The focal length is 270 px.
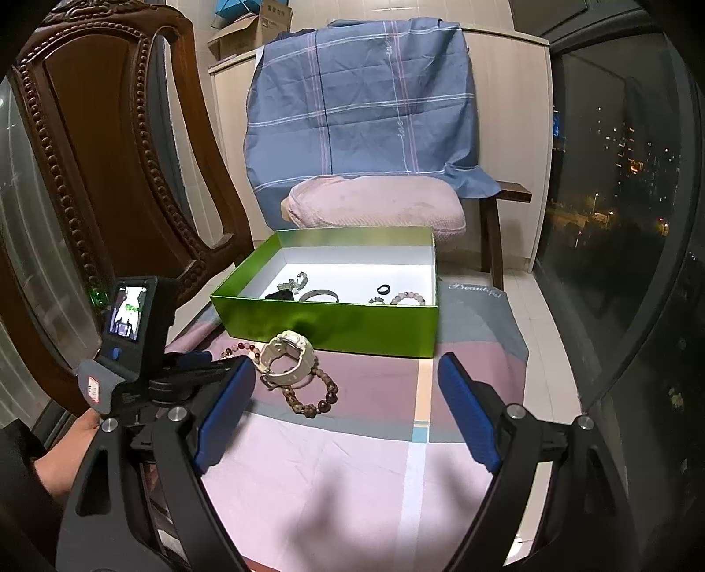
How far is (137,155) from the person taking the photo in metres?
0.244

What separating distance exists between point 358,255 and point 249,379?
37.2 cm

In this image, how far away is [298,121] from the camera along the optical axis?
95.1cm

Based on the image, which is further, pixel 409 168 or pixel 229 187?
pixel 409 168

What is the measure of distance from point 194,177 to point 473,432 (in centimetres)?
140.1

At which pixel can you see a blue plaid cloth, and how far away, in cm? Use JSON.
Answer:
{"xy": [365, 106], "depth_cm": 88.3}

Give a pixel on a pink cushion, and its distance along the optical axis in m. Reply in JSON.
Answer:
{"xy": [374, 205], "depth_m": 0.505}

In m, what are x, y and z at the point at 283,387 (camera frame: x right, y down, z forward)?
(-0.070, 0.110, 0.272)

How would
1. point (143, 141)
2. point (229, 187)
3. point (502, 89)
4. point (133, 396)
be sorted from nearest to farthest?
point (133, 396) → point (143, 141) → point (229, 187) → point (502, 89)

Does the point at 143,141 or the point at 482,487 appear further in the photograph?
the point at 143,141

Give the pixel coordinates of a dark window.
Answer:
[617,198]

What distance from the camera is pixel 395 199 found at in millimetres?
520

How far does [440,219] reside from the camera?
435 mm

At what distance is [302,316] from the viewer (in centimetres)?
29.0

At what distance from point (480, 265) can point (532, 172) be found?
0.502 metres

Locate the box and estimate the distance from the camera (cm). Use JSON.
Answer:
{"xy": [330, 324], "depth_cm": 28.6}

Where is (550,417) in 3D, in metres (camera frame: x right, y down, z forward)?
(0.570, 0.374, 0.539)

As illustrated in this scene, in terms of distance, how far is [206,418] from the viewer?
0.226 ft

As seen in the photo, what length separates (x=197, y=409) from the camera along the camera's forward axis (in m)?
0.071

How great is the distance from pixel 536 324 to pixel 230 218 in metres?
1.041

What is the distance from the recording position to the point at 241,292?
380 millimetres
